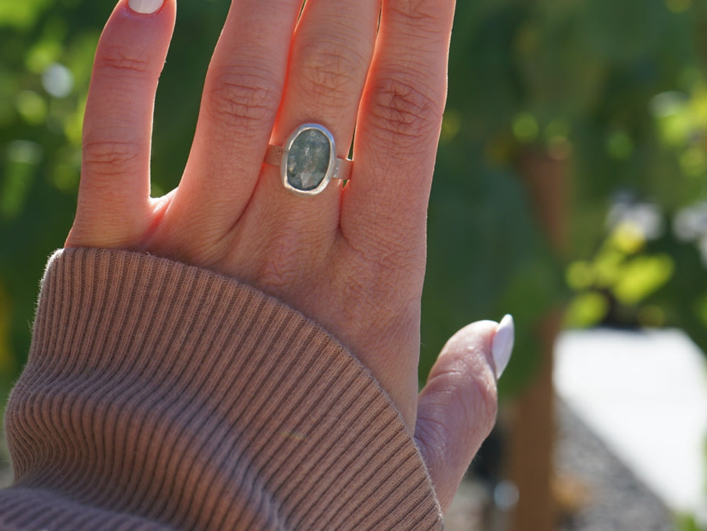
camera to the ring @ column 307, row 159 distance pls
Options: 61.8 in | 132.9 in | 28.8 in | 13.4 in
13.4 in
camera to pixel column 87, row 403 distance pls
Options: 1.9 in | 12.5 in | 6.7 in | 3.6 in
12.5 in
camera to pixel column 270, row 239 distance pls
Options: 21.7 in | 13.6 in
13.6 in
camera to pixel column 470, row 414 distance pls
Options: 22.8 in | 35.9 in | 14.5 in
14.5 in
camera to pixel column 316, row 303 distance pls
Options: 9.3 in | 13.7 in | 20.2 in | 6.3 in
13.7 in
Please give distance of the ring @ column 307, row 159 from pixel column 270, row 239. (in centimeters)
2.1 cm
